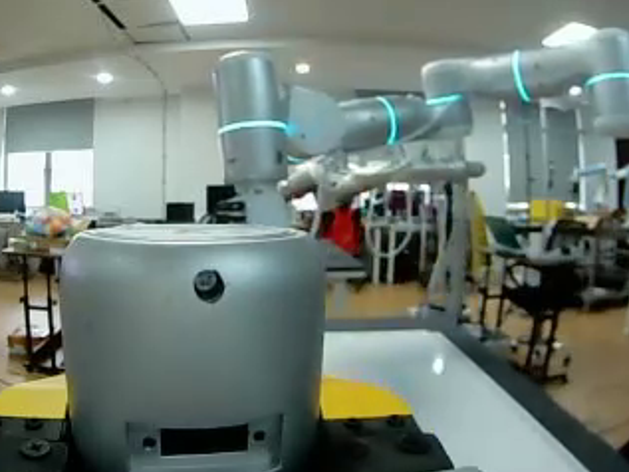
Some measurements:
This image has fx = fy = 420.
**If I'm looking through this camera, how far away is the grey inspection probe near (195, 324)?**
approximately 0.06 m

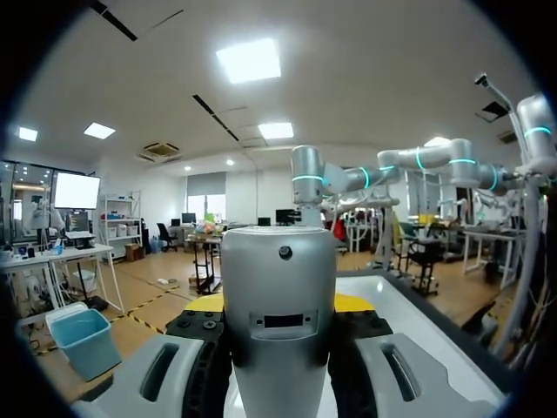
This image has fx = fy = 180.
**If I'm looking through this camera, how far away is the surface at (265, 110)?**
approximately 2.48 m

